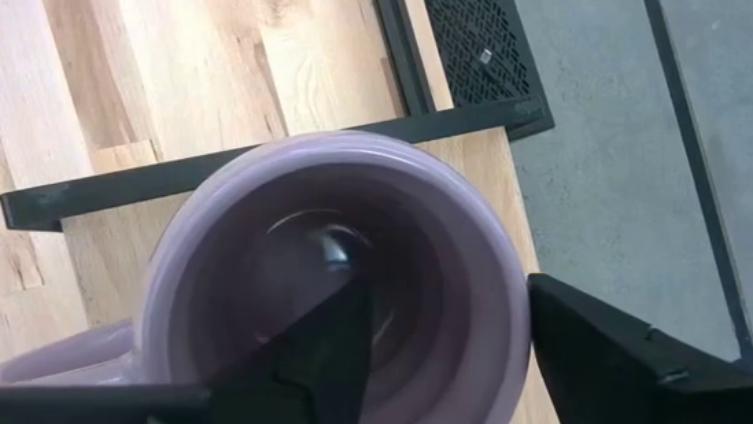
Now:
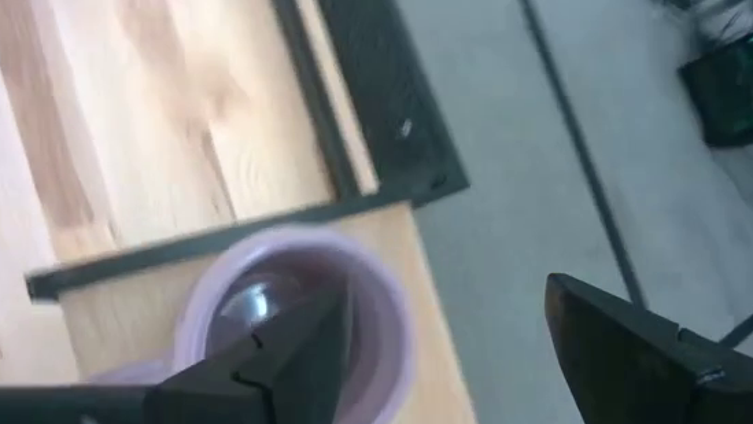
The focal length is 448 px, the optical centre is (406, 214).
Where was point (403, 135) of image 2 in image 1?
[483, 61]
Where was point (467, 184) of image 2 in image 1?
[550, 125]
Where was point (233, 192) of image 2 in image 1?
[288, 109]
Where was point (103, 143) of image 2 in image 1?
[143, 48]
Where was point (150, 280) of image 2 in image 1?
[173, 208]
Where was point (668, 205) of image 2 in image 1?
out of view
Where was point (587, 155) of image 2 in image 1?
[684, 98]
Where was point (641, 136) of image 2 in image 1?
[752, 78]
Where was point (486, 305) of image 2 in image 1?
[553, 256]
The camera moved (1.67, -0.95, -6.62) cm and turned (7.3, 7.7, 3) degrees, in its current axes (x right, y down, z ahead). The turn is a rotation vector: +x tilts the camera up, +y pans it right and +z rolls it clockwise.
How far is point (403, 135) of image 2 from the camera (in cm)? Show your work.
In image 1: (483, 61)
Lens distortion: small
Without the rotation = (483, 61) rotated by (-7.3, -7.7, -3) degrees = (414, 122)
Shift in y = 122 - 135 = -13 px
Pixels from centre = 122 - 214 = -92 px
Depth = (focal length * move down - pixels from centre * move ahead) / shift = (448 * (-0.95) - (-92) * (-6.62)) / (-13) = (-425.6 - 609.04) / (-13) = -1034.64 / (-13) = 79.6 cm
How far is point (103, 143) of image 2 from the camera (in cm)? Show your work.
In image 1: (143, 48)
Lens distortion: small
Without the rotation = (143, 48) rotated by (-7.3, -7.7, -3) degrees = (59, 114)
Shift in x = 59 - 103 = -44 px
Pixels from centre = 59 - 406 = -347 px
Depth = (focal length * move right - pixels from centre * move ahead) / shift = (448 * 1.67 - (-347) * (-6.62)) / (-44) = (748.16 - 2297.14) / (-44) = -1548.98 / (-44) = 35.2 cm
